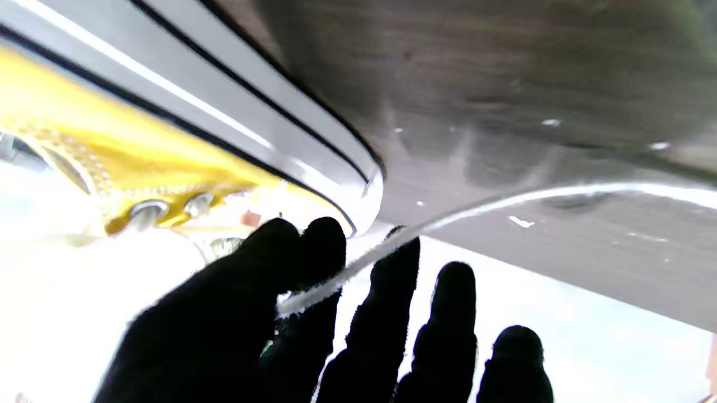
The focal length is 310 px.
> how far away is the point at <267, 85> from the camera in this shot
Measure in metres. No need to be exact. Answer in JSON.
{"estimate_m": 0.09}
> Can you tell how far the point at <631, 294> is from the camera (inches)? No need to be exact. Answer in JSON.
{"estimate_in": 12}
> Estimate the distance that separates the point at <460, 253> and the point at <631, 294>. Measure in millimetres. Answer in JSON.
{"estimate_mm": 182}
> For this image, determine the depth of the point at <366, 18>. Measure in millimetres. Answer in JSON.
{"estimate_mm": 61}
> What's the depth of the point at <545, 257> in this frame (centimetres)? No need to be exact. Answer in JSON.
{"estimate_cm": 28}
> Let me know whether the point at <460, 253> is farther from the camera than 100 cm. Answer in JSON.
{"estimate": false}
